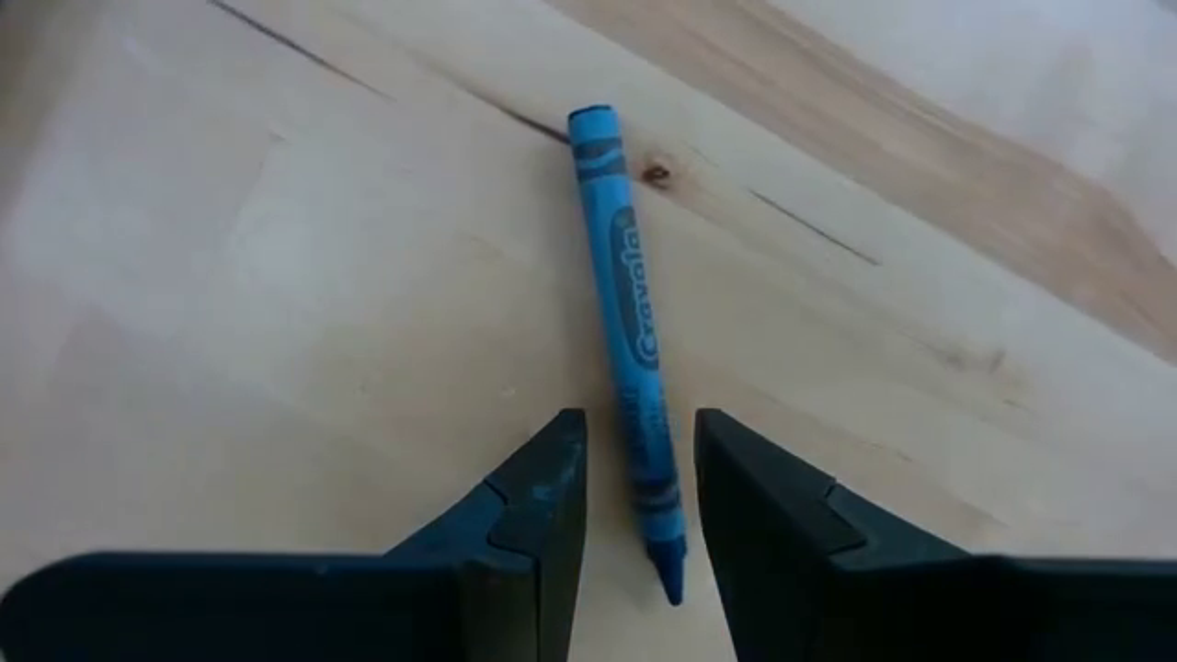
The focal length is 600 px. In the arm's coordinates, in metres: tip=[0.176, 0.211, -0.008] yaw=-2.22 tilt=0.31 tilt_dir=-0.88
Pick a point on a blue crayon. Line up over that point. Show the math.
Blue crayon: pixel (628, 350)
Going straight down, the gripper lands at: (647, 439)
Error right in the image: about -0.004 m
Error up in the image: about 0.017 m
Image right, in the arm's axes = (cos(yaw), sin(yaw)) = (cos(-2.22), sin(-2.22)) = (-0.605, -0.797)
Image up, in the arm's axes = (-sin(yaw), cos(yaw)) = (0.797, -0.605)
Move = error right * image right + error up * image up = -0.004 * (-0.605, -0.797) + 0.017 * (0.797, -0.605) = (0.016, -0.007) m
Goal = tip + move = (0.176, 0.211) + (0.016, -0.007) = (0.192, 0.204) m
Distance to move = sqrt(0.016^2 + (-0.007)^2) = 0.017 m
Lined up before the move (within 0.02 m)? 0.017 < 0.02, so yes
